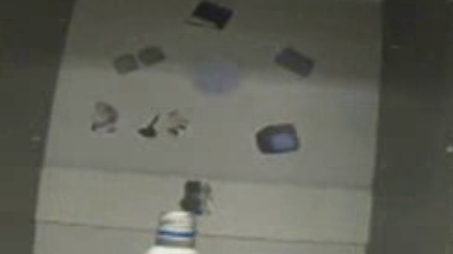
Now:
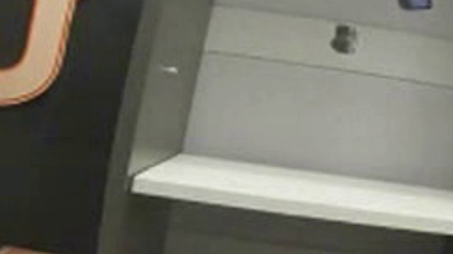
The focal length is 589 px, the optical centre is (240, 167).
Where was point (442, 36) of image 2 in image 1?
[314, 182]
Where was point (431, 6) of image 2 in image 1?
[298, 146]
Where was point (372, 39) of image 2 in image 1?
[228, 195]
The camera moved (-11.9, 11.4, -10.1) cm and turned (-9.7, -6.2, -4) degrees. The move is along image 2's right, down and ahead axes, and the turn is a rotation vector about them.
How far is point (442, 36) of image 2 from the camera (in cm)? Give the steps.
Same point in image 1: (314, 182)
Lens distortion: too large to triangulate
Estimated depth ≈ 75.8 cm
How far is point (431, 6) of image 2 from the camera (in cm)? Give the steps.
Same point in image 1: (298, 146)
Lens distortion: too large to triangulate
Estimated depth ≈ 75.5 cm
